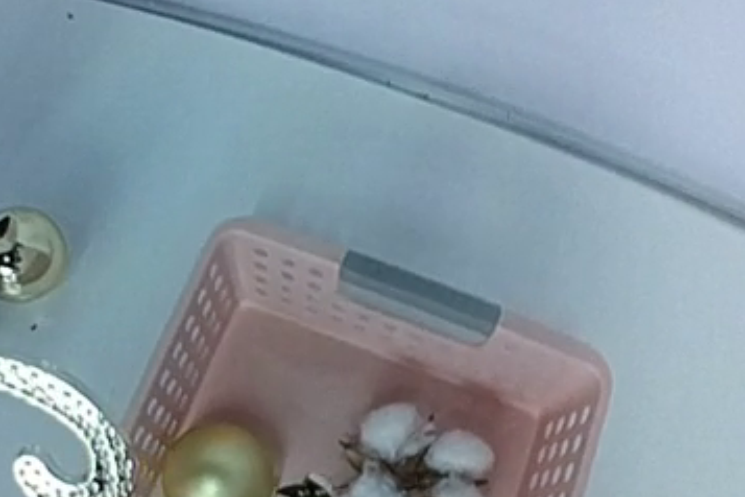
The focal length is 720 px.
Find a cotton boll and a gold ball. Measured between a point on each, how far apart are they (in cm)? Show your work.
Cotton boll: at (460, 452), depth ≈ 37.5 cm
Gold ball: at (220, 466), depth ≈ 34.5 cm
Offset across the image ≈ 12.8 cm
Depth offset = 37.5 - 34.5 = 3.0 cm
Total distance = √(offset across the image² + depth offset²) = √(12.8² + 3.0²) = 13.1 cm
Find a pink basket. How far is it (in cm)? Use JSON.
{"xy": [293, 337], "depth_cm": 41.6}
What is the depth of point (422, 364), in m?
0.400
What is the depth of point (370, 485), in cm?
37.4
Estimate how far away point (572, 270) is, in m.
0.429
